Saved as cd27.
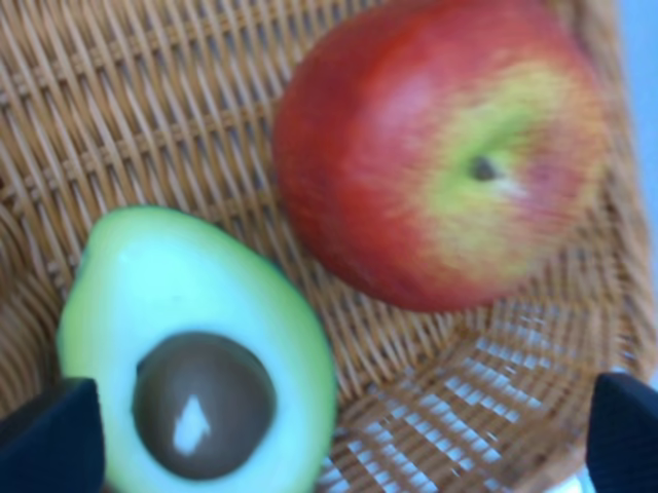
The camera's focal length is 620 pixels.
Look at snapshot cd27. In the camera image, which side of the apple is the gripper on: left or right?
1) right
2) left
2) left
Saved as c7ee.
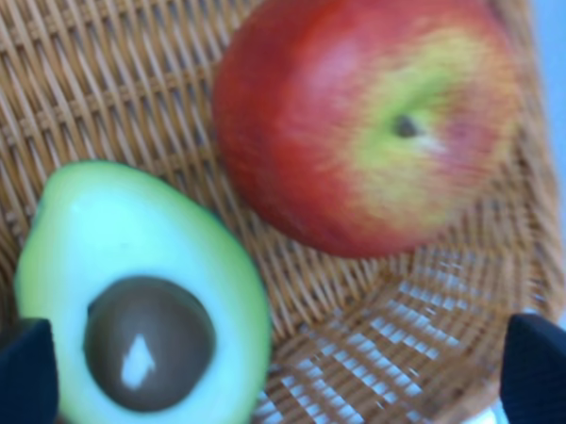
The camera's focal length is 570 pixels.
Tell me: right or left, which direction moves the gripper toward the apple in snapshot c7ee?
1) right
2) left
1) right
